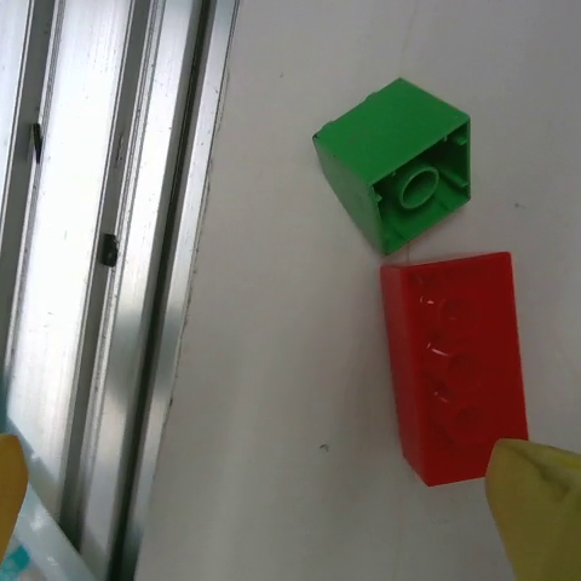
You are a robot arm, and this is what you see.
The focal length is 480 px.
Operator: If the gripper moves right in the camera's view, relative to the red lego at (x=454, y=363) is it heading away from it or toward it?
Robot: Toward it
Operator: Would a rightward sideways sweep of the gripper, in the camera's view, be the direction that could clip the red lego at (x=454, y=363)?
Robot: Yes
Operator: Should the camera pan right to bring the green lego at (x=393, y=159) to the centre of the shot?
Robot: Yes
